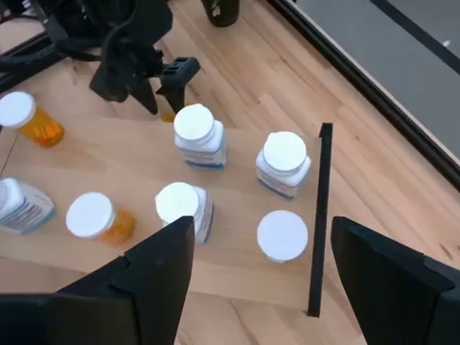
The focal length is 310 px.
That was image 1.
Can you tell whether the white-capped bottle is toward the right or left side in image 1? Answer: Left
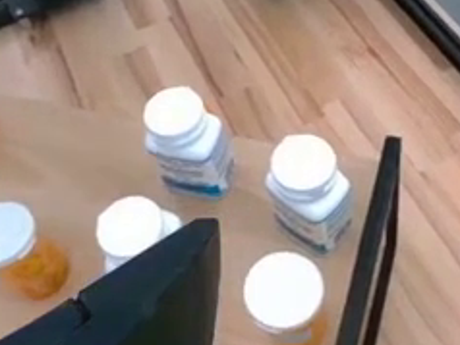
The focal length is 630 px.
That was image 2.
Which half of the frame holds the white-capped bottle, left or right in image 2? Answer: Right
